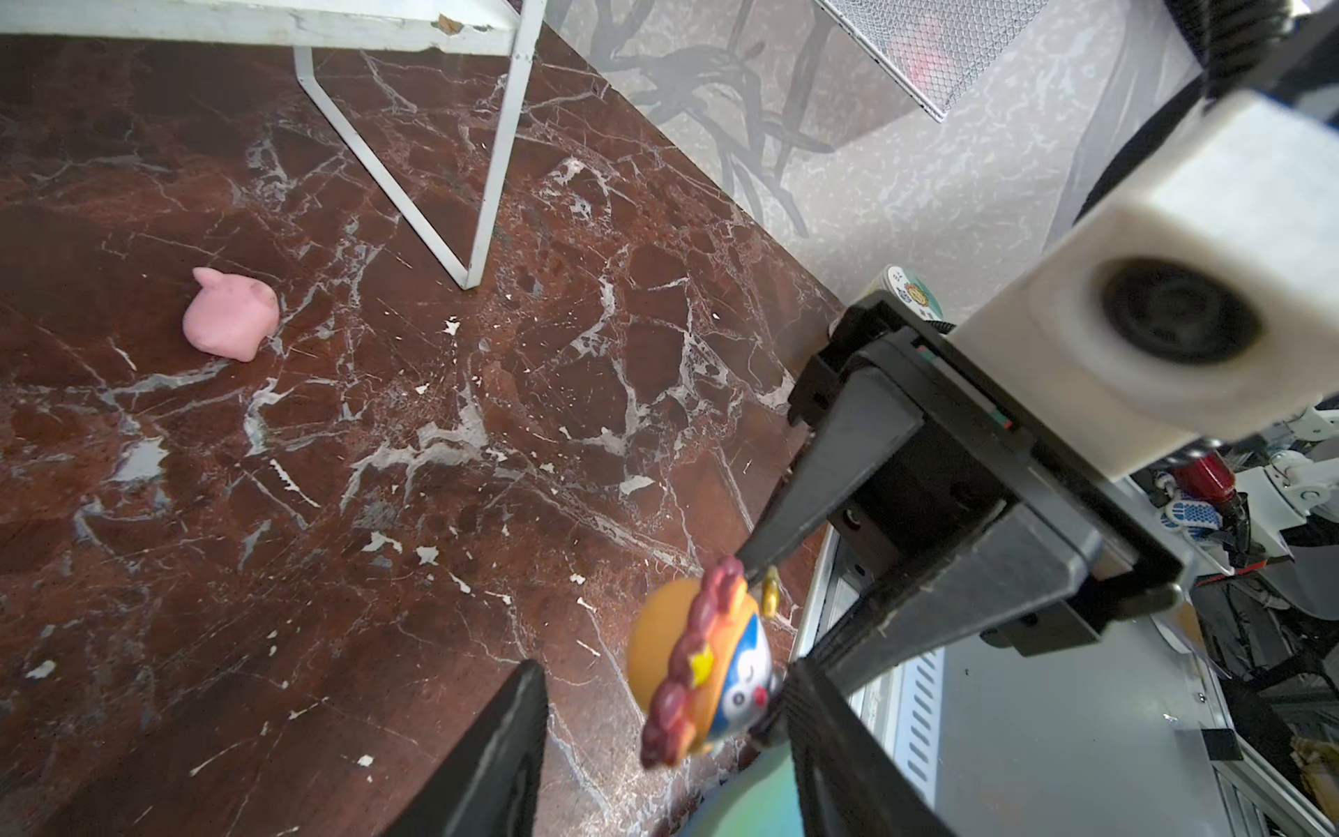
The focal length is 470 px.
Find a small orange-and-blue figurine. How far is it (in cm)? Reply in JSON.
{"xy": [699, 652], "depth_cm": 8.1}
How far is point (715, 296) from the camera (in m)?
0.475
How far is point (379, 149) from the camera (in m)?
0.357
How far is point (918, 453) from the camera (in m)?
0.130
